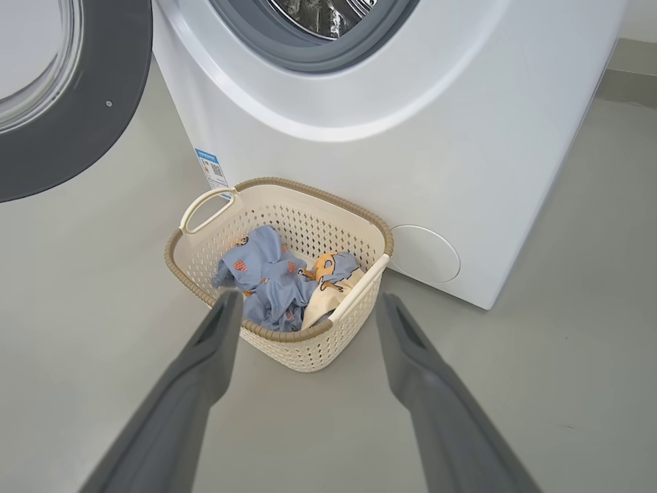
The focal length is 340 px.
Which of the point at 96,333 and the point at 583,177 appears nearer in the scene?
the point at 96,333

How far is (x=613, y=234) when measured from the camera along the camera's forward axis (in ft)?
1.821

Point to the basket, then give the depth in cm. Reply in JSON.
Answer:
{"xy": [277, 339], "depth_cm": 33.3}

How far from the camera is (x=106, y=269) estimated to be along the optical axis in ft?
1.977

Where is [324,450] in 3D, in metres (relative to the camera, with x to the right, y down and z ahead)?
(-0.005, 0.226, 0.377)

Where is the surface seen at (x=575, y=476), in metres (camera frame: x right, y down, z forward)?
(0.242, 0.226, 0.346)

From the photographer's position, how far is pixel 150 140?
94.6 centimetres

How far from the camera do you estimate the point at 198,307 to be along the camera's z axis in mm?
527

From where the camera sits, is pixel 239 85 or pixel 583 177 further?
pixel 583 177

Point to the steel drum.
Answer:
[326,10]

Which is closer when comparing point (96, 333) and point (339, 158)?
point (339, 158)

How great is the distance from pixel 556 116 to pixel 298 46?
10.66 inches

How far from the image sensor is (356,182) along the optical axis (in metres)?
0.442

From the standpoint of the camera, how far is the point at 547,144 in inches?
11.21

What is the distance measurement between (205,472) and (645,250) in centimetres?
66.9

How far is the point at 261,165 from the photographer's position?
0.538 metres

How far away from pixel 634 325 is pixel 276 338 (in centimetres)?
44.9

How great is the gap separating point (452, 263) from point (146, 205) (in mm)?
646

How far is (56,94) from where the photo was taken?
0.371 metres
